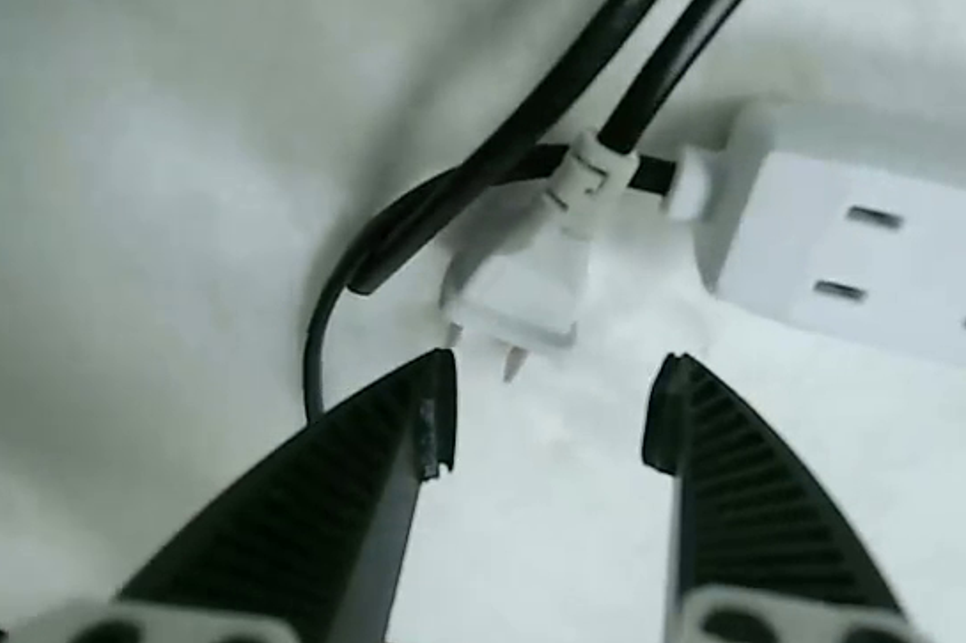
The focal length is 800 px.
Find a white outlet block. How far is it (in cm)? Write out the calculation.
Pixel: (890, 232)
Opposite edges: (861, 341), (911, 121)
Size in the image = √((911 - 861)² + (341 - 121)²) = 226 px
Physical size ≈ 3.3 cm
Distance from the camera = focal length · physical size / size in the image = 800 · 3.3 / 226 = 11.7 cm
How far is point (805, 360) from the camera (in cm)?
14.6
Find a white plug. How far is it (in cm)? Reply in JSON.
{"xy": [516, 280], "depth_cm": 13.6}
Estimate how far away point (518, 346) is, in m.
0.143
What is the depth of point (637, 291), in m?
0.141
